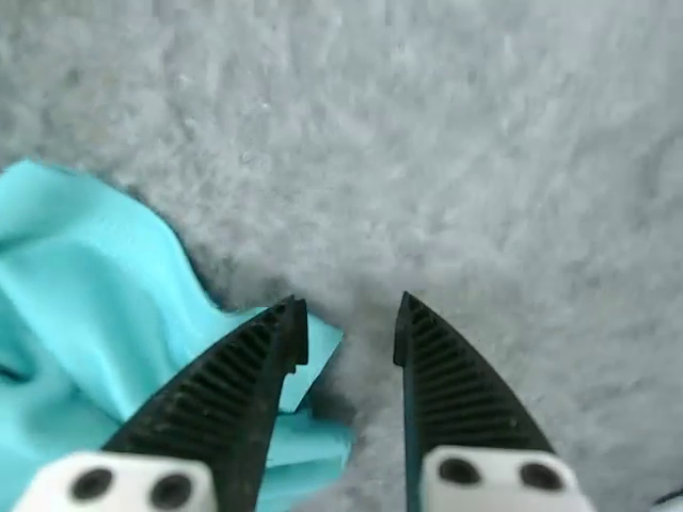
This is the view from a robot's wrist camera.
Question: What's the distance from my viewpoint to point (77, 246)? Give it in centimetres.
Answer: 12.4

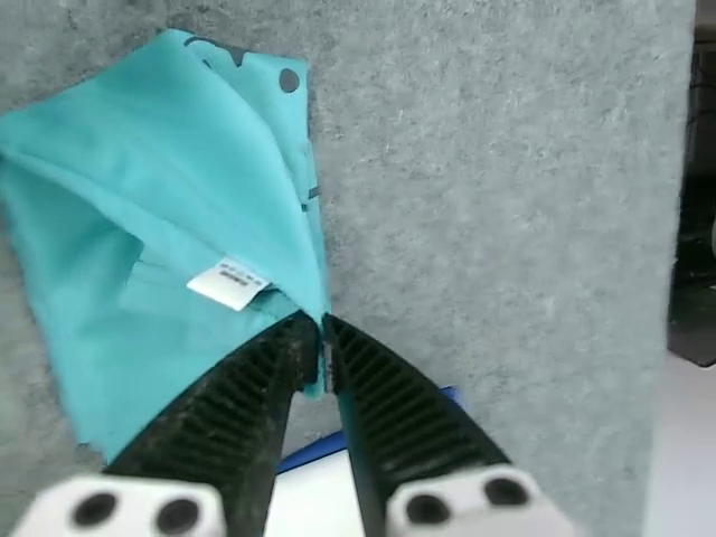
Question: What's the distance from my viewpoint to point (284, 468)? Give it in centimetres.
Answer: 28.7

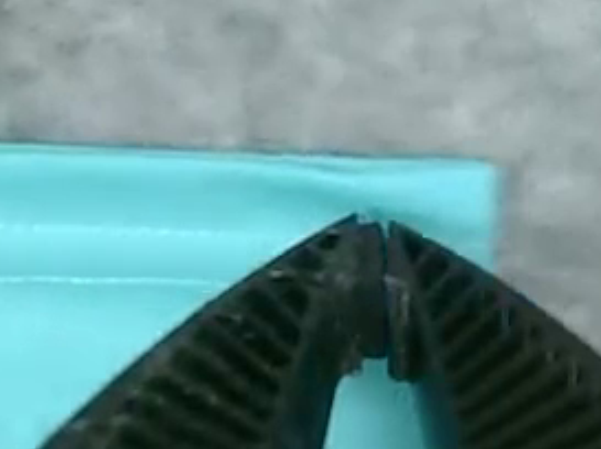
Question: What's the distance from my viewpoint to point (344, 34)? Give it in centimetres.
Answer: 12.7

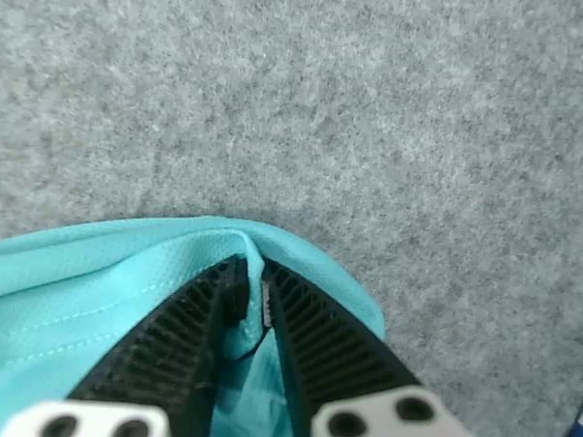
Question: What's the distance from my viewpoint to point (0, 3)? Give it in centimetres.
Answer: 11.9

